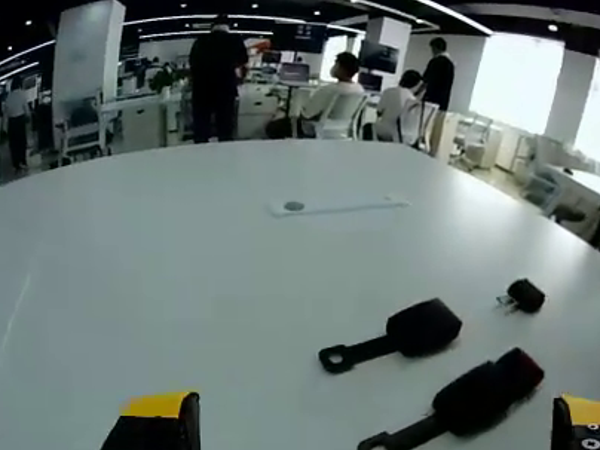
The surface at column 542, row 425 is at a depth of 0.20 meters.
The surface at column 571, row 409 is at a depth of 0.06 meters.
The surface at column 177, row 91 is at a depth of 2.92 meters.
